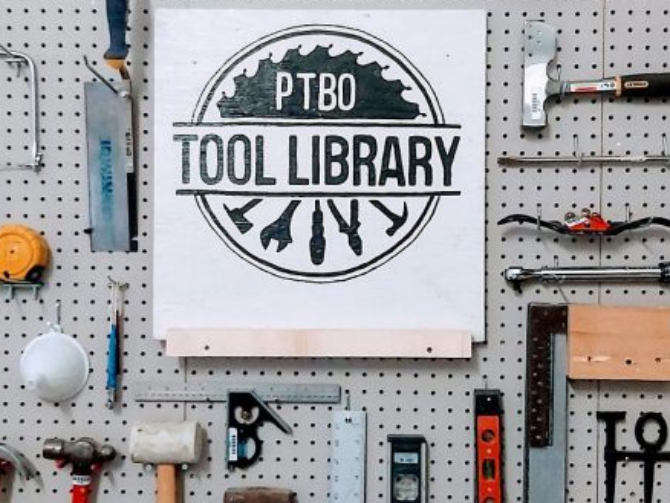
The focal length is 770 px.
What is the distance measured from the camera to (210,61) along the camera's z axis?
1.31m

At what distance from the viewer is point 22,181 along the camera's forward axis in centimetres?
134

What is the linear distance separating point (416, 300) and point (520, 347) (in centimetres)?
20

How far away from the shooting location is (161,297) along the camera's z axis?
1350 mm

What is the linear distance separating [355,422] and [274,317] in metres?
0.23

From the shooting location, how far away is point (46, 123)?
1.33 m

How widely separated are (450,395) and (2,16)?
103 cm

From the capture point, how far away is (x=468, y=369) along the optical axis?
4.51 ft

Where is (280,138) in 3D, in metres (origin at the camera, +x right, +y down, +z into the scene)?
(-0.09, -0.20, 1.33)

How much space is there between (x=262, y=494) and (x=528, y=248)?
63 cm

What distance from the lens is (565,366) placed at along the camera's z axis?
4.43 ft

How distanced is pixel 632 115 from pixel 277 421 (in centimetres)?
81

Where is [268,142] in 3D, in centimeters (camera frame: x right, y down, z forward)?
(-12, -19, 133)

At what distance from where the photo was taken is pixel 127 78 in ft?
4.31

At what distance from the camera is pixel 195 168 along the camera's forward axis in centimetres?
133

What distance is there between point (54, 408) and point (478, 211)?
83 cm

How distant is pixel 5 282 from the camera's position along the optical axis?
1.34 metres

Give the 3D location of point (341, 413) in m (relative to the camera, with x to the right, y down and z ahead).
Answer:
(0.01, 0.28, 1.37)
